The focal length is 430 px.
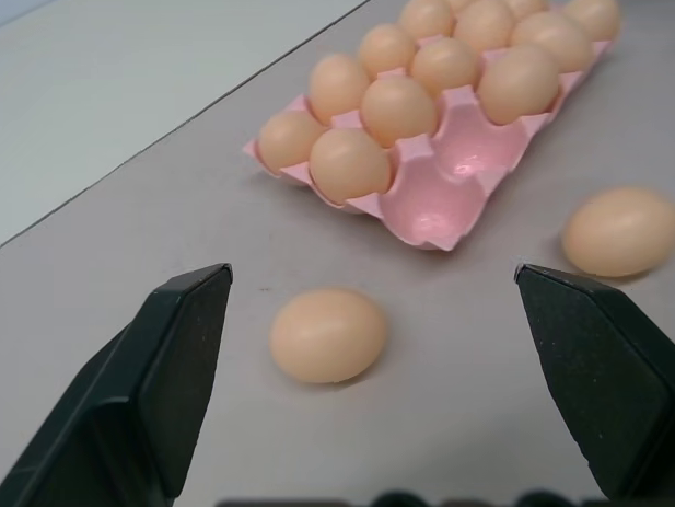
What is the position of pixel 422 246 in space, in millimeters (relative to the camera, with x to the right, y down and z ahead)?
(39, -3, 195)

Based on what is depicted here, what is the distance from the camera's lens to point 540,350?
93 millimetres

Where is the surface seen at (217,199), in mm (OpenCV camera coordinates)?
(-73, -33, 260)

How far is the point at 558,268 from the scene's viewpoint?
196mm

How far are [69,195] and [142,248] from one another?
0.090m

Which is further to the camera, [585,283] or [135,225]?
[135,225]

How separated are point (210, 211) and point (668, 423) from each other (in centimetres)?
23.4

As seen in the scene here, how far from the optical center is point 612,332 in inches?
2.75

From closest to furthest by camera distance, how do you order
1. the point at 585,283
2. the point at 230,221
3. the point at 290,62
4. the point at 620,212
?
1. the point at 585,283
2. the point at 620,212
3. the point at 230,221
4. the point at 290,62

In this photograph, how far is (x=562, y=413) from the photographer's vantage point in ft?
0.278

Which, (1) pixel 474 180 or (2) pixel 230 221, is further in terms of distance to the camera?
(2) pixel 230 221

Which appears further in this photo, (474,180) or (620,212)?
(474,180)

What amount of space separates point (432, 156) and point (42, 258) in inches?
9.18

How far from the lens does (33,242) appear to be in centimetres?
26.3

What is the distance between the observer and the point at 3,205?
0.291 m

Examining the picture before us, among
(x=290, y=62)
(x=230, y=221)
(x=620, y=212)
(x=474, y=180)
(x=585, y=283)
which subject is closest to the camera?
(x=585, y=283)

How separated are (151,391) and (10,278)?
9.75 inches

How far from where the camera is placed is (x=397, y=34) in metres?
0.266

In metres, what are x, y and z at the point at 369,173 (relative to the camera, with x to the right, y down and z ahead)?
(0.015, -0.039, 0.210)

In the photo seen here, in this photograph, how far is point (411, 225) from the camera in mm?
219

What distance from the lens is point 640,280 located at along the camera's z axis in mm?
185

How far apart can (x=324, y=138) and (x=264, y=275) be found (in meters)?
0.074

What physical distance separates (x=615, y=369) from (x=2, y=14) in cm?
71.8
